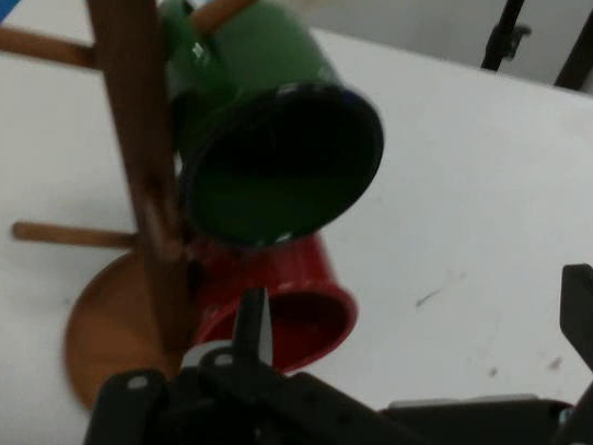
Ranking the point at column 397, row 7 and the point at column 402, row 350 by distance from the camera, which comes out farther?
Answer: The point at column 397, row 7.
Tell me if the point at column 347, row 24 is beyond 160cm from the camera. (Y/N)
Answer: N.
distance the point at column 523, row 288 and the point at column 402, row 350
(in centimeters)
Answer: Roughly 11.2cm.
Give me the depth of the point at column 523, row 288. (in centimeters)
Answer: Roughly 50.4cm.
